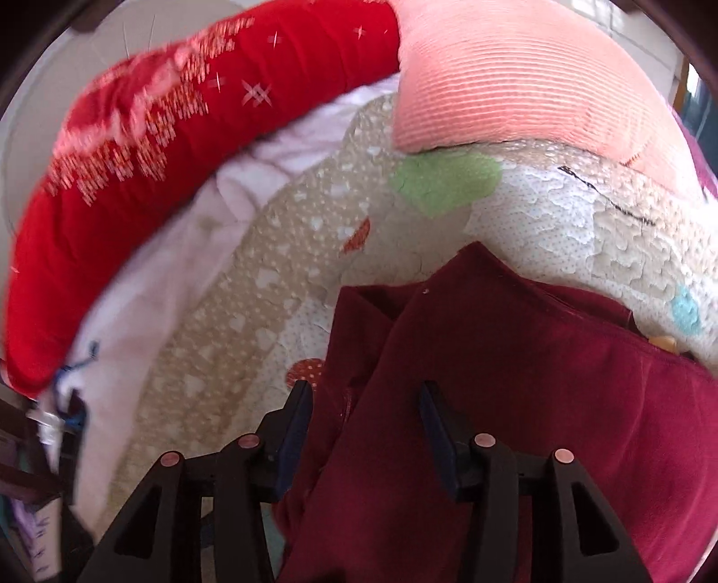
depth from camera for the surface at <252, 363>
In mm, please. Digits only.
150
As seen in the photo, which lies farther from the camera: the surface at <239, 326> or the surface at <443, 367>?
surface at <239, 326>
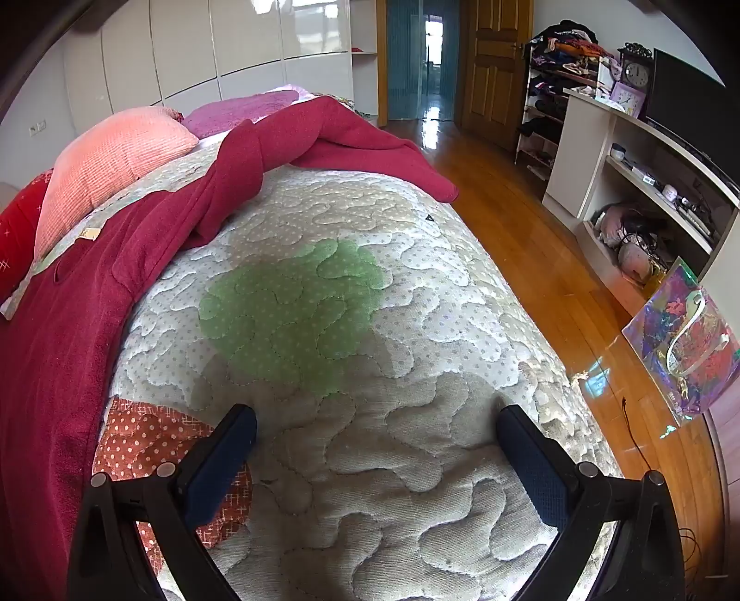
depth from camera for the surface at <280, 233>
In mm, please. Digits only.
175
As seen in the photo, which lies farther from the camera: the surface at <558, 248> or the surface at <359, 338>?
surface at <558, 248>
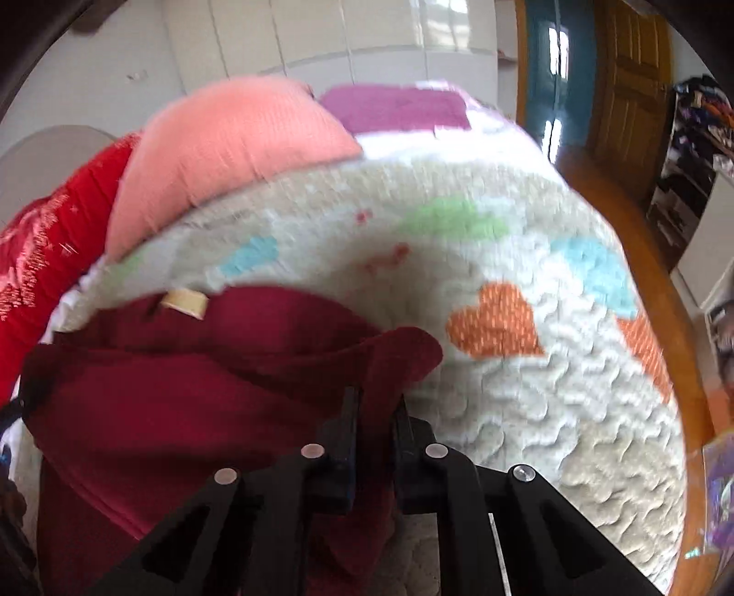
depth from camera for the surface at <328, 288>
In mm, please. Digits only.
189
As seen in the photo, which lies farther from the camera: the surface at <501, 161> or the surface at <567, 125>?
surface at <567, 125>
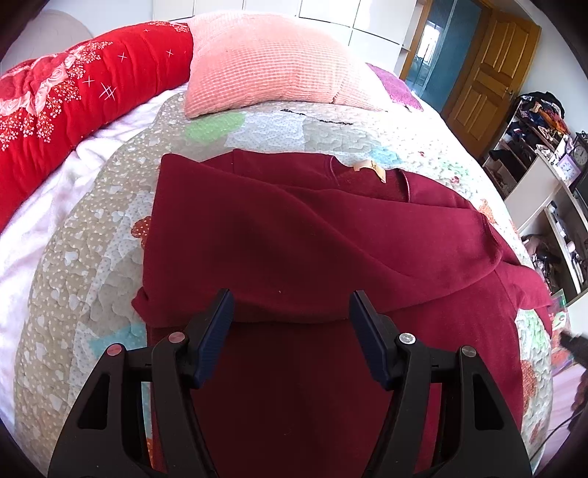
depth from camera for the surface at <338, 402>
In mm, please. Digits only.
105
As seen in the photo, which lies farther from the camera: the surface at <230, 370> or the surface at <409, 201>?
surface at <409, 201>
